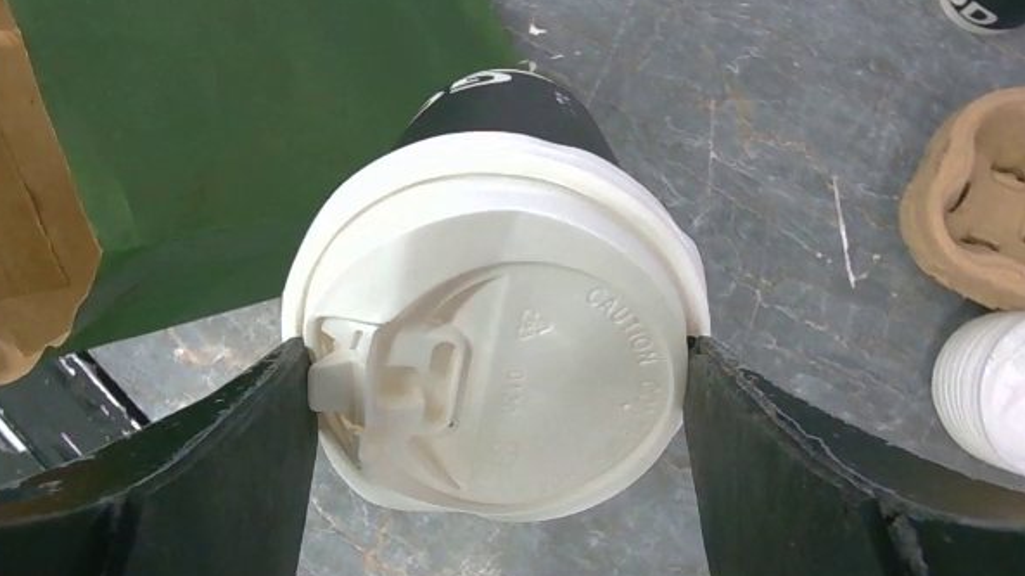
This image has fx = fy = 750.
* **grip width for the white lid at (496, 300) (inches):** 3.0
* **the bag compared to the white lid at (496, 300), nearer:** white lid
* **direct distance the white lid at (496, 300)–the bag at (70, 118) (inches):** 5.4
